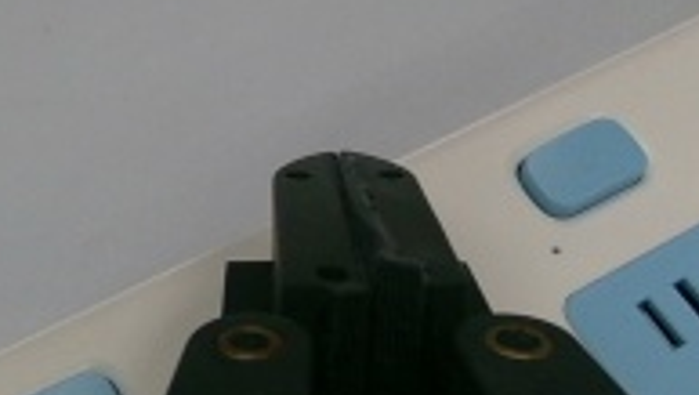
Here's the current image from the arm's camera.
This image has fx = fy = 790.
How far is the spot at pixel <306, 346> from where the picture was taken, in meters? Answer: 0.071 m
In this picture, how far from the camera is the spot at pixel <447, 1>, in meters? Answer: 0.179 m
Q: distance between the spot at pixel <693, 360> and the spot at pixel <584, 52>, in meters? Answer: 0.083 m
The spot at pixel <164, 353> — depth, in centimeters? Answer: 10.6 cm
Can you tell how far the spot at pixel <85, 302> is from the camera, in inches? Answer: 5.6 in
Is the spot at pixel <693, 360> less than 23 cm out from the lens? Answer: yes
